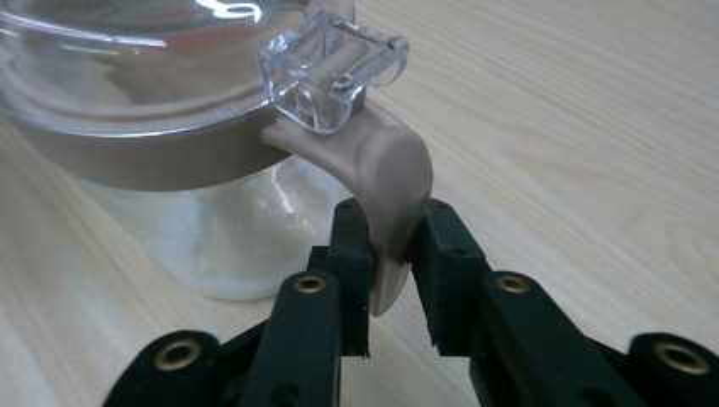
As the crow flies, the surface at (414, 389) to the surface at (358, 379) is 2 centimeters.
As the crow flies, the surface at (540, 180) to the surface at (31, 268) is 22 centimeters.
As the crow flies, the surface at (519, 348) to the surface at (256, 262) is 10 centimeters.
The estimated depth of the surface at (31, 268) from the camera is 14 centimeters.
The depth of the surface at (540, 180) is 18 centimeters.
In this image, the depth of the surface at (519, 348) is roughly 5 centimeters.
